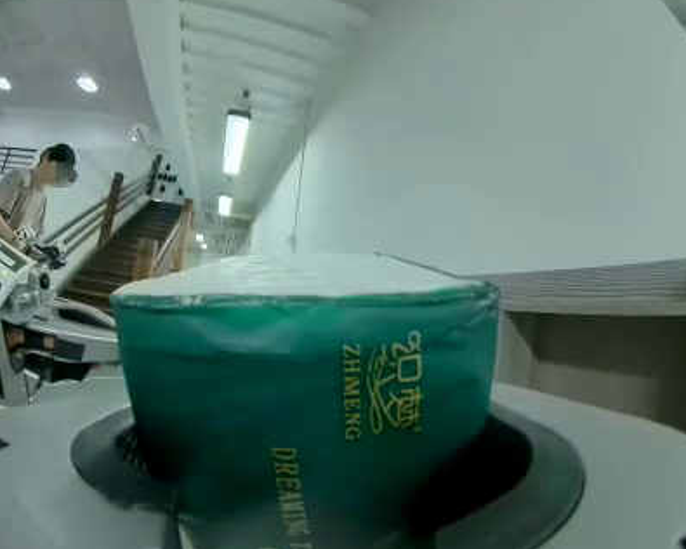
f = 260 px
### Depth reading at the point at (320, 218)?
1: 0.74 m
2: 0.38 m
3: 2.91 m
4: 1.47 m
4

### What is the distance between the camera and the point at (216, 37)?
1: 1.29 m
2: 2.42 m
3: 8.55 m
4: 4.55 m
1

### farther from camera: the point at (191, 117) or the point at (244, 13)?
1: the point at (191, 117)
2: the point at (244, 13)
1

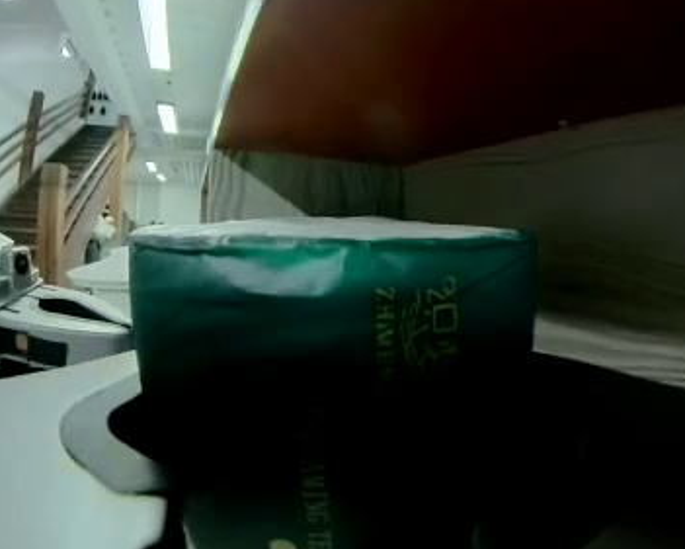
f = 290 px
### Depth reading at the point at (270, 131)?
1: 0.07 m
2: 0.03 m
3: 0.12 m
3

### What is the distance between the camera and the point at (342, 340)?
1: 0.04 m
2: 0.10 m
3: 0.21 m
4: 0.46 m
2

### farther from camera: the point at (174, 28) or the point at (207, 77)?
1: the point at (207, 77)
2: the point at (174, 28)
1

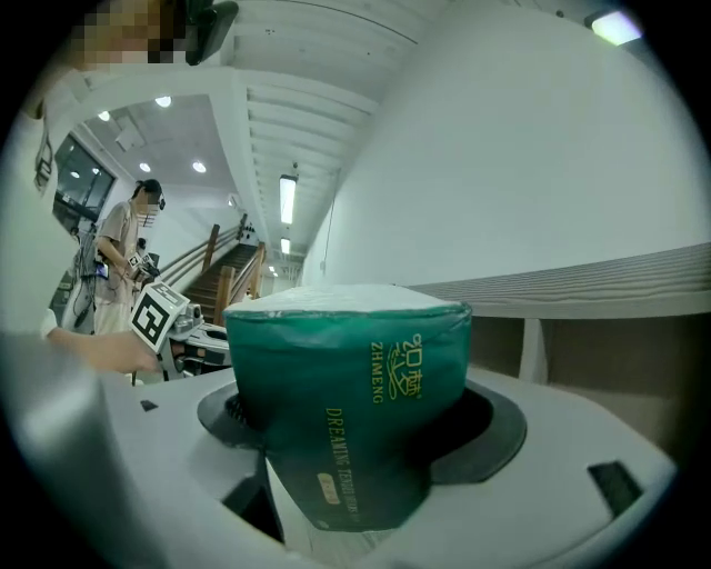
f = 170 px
### Depth reading at the point at (459, 245)?
1: 0.53 m
2: 0.32 m
2

### What is the distance between the camera and the point at (311, 173)?
1: 2.01 m
2: 1.18 m
1

### farther from camera: the point at (393, 180) or the point at (401, 267)?
1: the point at (393, 180)
2: the point at (401, 267)
1

